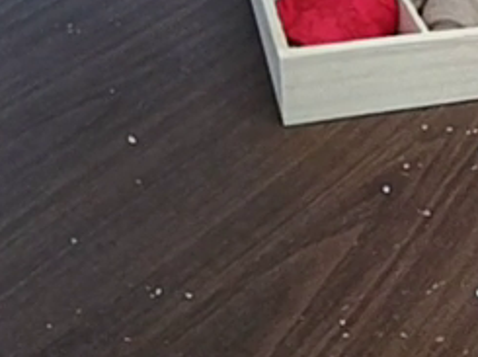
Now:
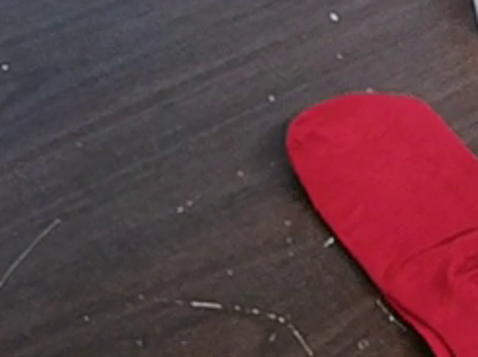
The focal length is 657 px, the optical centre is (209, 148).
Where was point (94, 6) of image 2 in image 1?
out of view
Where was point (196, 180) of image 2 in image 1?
[8, 340]
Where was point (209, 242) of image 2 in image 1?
out of view
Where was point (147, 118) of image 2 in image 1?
out of view
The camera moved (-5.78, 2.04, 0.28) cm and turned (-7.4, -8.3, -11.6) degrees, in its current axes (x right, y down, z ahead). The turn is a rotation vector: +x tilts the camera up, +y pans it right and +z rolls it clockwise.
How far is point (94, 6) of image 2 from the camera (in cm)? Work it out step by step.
In image 1: out of view, so can't triangulate
Depth ≈ 41.3 cm
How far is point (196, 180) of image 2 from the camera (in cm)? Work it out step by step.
In image 1: (8, 340)
Lens distortion: too large to triangulate
Depth ≈ 31.2 cm
